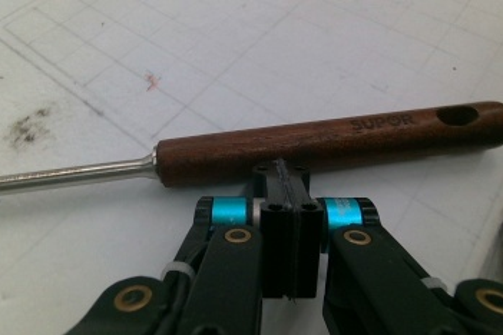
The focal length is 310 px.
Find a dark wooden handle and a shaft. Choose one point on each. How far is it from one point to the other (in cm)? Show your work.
Dark wooden handle: pixel (346, 142), depth ≈ 11.2 cm
Shaft: pixel (123, 169), depth ≈ 11.5 cm
Gap across the image ≈ 8.2 cm
Depth gap = 11.5 - 11.2 = 0.3 cm
Distance = √(gap across the image² + depth gap²) = √(8.2² + 0.3²) = 8.2 cm
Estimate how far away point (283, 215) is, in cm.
7.4
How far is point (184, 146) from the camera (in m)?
0.113
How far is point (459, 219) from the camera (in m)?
0.108
